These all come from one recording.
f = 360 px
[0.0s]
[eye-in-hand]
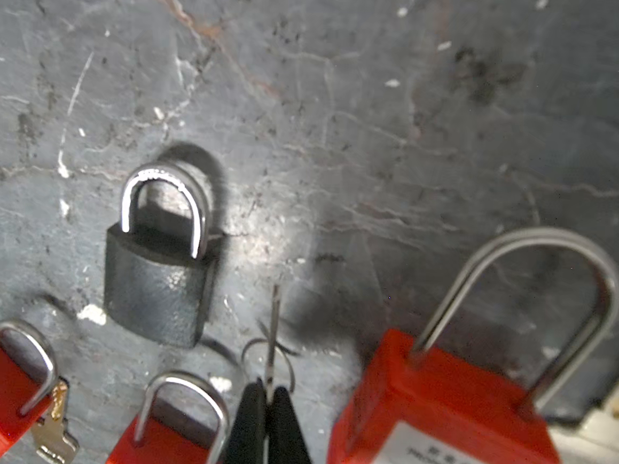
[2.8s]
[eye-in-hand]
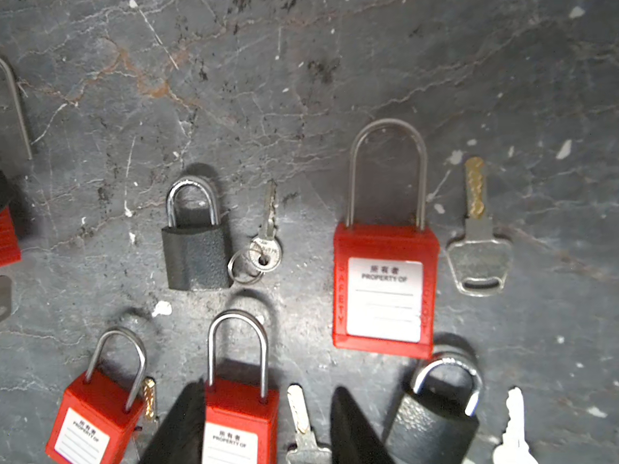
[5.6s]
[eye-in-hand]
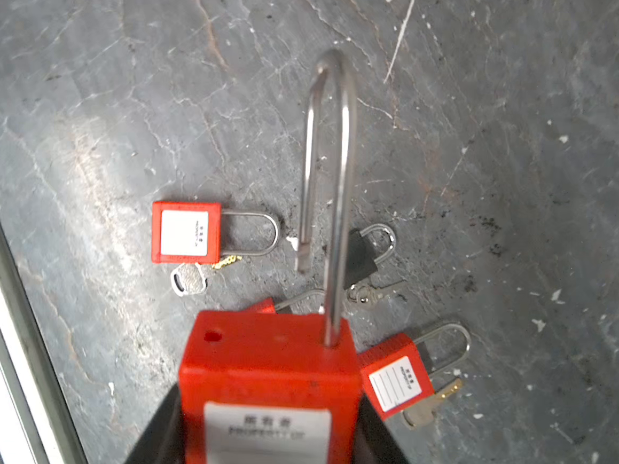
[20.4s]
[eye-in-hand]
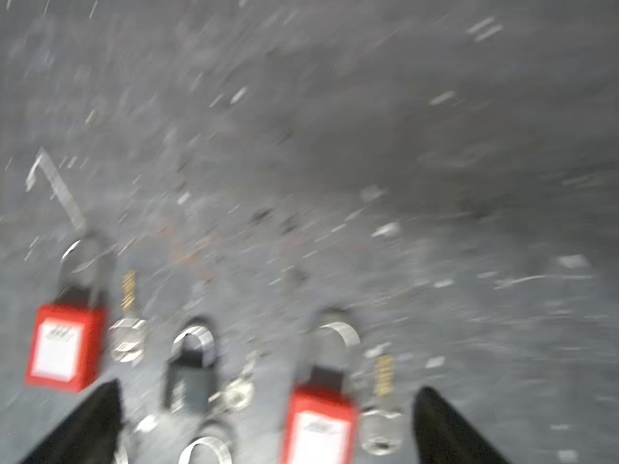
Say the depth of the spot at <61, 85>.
242 millimeters.

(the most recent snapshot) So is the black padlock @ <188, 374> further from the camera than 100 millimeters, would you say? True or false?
True.

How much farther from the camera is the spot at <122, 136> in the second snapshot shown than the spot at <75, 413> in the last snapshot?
92 millimeters.

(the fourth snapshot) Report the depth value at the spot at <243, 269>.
241 millimeters.

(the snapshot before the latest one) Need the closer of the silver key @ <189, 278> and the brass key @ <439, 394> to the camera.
The silver key.

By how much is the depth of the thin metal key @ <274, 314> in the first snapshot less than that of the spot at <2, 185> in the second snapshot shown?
61 millimeters.

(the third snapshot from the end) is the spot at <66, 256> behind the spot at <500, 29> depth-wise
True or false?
True.

